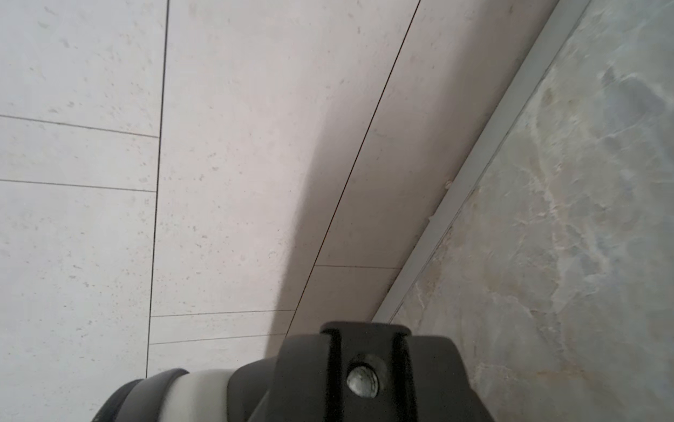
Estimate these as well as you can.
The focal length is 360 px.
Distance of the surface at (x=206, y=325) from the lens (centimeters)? 30.9 centimeters
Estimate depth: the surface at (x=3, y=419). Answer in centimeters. 31.3 centimeters
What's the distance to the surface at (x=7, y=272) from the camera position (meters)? 0.232 meters
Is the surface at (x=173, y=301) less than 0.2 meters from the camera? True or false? False
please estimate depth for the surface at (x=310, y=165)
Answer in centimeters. 23.7 centimeters
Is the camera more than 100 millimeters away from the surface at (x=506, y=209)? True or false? True
